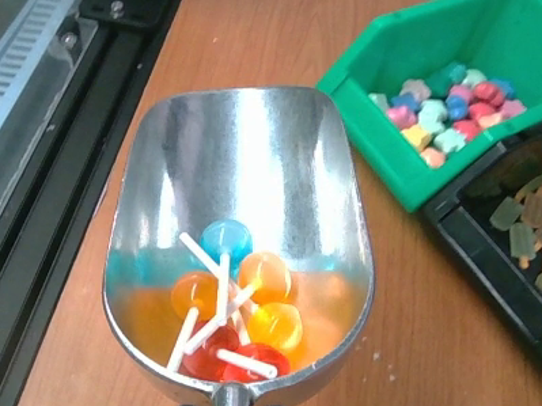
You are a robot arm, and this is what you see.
### The spot at pixel <306, 253> further away than the spot at pixel <199, 360>? Reply YES or NO.
YES

### What distance is there between the spot at pixel <83, 300> and the spot at pixel <306, 253> in cm?
around 21.8 cm

### Could you tell me how far apart the spot at pixel <352, 88> and the spot at pixel <199, 360> really are in cm?
around 30.8 cm

